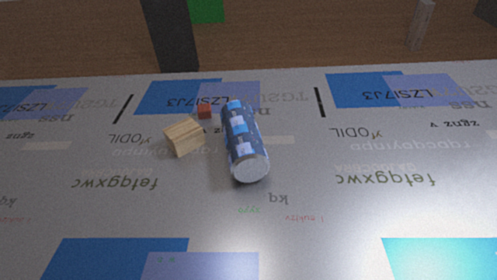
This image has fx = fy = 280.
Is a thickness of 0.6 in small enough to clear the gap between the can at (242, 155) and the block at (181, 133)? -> Yes.
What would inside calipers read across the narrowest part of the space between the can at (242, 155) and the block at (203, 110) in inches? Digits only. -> 1.4
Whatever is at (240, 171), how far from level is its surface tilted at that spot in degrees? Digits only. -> 90
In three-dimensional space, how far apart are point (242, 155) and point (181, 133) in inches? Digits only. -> 4.8
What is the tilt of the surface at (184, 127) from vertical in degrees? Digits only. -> 90
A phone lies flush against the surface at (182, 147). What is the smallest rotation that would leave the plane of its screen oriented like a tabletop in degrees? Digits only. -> 90
